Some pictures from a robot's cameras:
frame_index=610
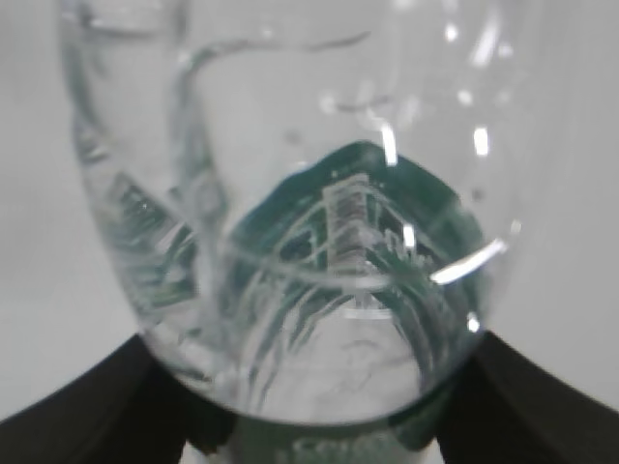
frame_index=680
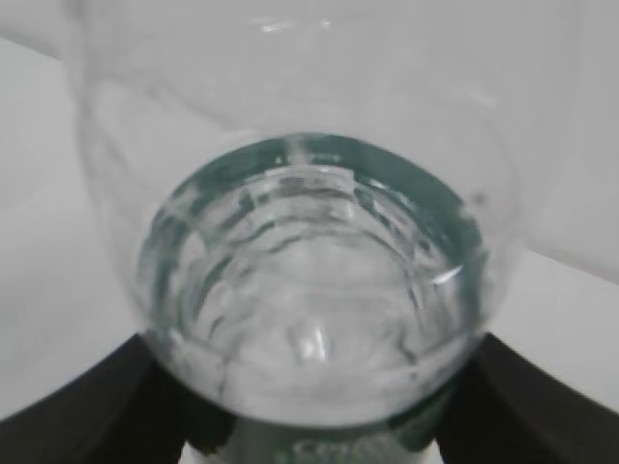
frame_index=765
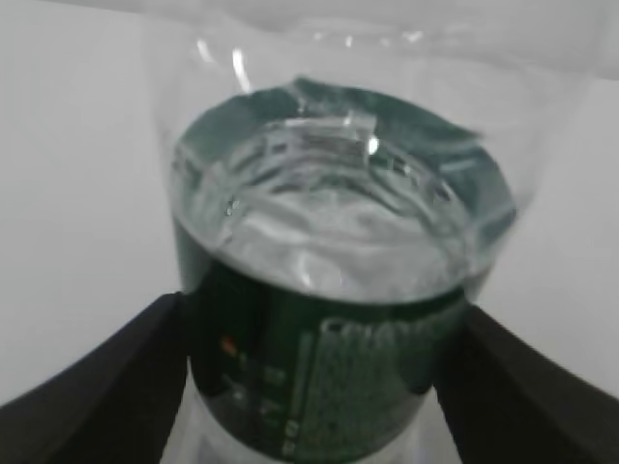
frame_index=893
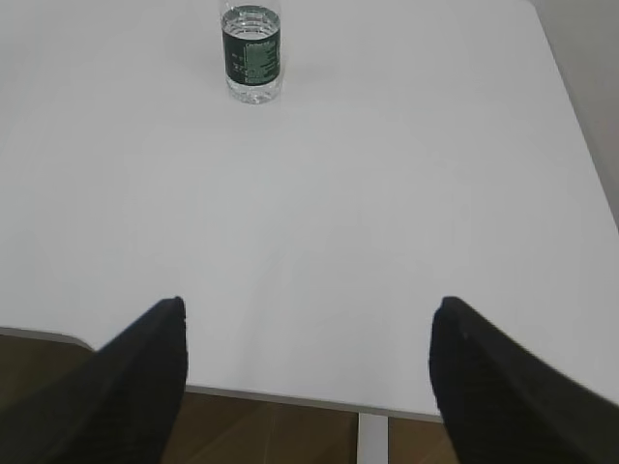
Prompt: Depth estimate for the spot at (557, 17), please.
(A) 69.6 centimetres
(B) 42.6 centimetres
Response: A

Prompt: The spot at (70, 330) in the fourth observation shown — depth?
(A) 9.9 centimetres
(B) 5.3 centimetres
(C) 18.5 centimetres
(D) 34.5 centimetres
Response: D

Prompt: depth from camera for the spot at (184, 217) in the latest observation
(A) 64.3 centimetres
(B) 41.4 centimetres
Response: B

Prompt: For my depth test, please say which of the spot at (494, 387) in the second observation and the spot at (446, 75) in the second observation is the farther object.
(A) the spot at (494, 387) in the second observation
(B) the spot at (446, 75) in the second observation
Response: B

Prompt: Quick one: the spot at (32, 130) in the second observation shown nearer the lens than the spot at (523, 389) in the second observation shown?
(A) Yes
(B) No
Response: B

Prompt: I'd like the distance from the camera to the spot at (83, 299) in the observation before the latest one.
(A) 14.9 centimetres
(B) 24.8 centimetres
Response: A

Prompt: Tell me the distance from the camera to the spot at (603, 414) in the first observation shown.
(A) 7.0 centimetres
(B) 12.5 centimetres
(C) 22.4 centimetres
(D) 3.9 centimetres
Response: A

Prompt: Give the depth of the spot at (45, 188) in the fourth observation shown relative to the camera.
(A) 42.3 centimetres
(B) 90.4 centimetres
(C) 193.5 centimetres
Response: A

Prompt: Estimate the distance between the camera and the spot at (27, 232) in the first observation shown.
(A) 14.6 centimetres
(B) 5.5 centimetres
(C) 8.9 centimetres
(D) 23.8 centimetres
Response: D

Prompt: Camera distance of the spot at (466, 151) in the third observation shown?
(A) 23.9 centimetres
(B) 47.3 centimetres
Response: A

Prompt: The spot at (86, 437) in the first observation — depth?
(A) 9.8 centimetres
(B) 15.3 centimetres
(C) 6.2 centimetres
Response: C

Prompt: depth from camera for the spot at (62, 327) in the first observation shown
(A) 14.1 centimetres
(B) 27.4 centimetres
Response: B

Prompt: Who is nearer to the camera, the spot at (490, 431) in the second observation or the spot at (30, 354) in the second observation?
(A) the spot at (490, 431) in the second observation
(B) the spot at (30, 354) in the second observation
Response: A

